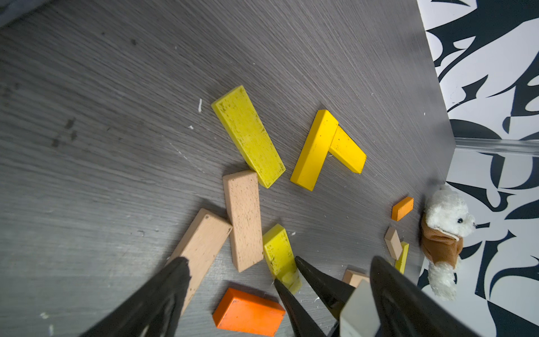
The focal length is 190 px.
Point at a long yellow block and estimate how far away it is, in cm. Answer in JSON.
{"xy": [234, 110], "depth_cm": 15.6}
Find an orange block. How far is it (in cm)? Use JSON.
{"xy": [246, 312], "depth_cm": 19.2}
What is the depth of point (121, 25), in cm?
11.8
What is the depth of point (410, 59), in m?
0.379
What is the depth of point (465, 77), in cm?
50.4
